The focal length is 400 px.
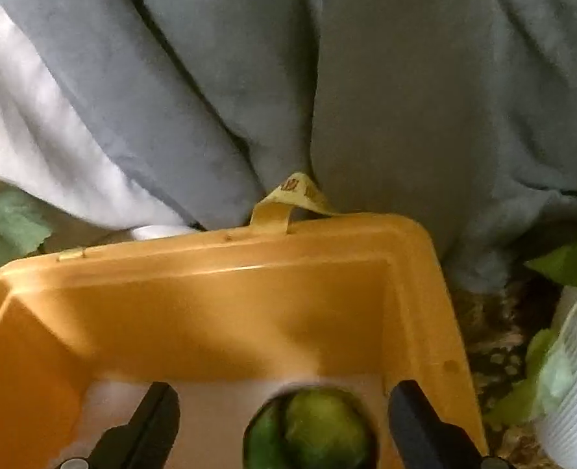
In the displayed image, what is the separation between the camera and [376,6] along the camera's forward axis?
5.88 inches

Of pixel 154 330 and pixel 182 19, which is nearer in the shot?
pixel 182 19

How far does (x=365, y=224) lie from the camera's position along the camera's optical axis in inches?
8.31

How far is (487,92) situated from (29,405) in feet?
1.181

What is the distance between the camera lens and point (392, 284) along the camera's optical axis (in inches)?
7.97

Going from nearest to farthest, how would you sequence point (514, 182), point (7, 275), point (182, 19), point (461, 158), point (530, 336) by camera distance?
point (182, 19)
point (461, 158)
point (7, 275)
point (530, 336)
point (514, 182)

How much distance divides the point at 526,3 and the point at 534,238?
20.1 centimetres

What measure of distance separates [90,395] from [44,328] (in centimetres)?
8.0

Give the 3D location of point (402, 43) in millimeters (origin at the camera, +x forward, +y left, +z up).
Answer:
(162, -51, 88)

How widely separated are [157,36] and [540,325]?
1.140ft

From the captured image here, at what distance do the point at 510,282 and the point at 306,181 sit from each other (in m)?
0.220

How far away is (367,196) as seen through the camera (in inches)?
9.23

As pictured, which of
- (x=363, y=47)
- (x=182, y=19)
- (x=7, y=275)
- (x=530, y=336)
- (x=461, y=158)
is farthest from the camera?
(x=530, y=336)

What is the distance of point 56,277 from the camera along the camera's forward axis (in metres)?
0.234

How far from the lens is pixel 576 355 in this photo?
0.507ft

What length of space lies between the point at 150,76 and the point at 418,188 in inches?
6.59

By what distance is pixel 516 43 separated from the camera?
22.5 centimetres

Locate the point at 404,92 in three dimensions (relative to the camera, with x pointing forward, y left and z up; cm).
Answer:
(18.3, -5.6, 7.1)

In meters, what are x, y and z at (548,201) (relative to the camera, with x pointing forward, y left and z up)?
(0.299, -0.229, 0.035)

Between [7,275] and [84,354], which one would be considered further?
[84,354]

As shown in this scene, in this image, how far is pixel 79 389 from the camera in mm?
294

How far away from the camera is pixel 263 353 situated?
26.6 cm

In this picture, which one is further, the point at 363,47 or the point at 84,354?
the point at 84,354
